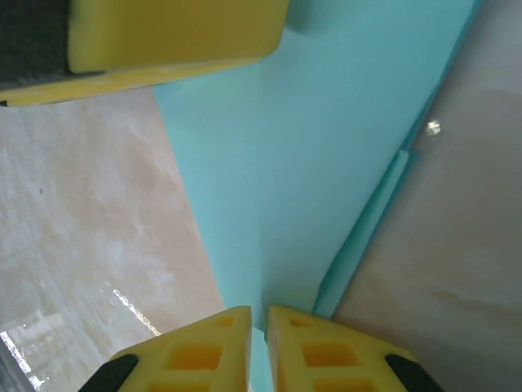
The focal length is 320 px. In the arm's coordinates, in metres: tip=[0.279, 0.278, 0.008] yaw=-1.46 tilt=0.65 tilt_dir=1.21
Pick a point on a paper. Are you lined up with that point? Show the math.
Paper: at (327, 123)
Going straight down, the gripper lands at: (263, 320)
Error right in the picture ≈ 0.019 m
Error up in the picture ≈ 0.055 m
Picture right, in the arm's axes = (cos(yaw), sin(yaw)) = (cos(-1.46), sin(-1.46)) = (0.111, -0.994)
Picture up, in the arm's axes = (-sin(yaw), cos(yaw)) = (0.994, 0.111)
Move = error right × picture right + error up × picture up = 0.019 × (0.111, -0.994) + 0.055 × (0.994, 0.111) = (0.057, -0.013) m
Goal = tip + move = (0.279, 0.278) + (0.057, -0.013) = (0.336, 0.265) m
Distance to move = √(0.057² + (-0.013)²) = 0.058 m
Lined up (within 0.02 m)? 0.058 ≥ 0.02, so no
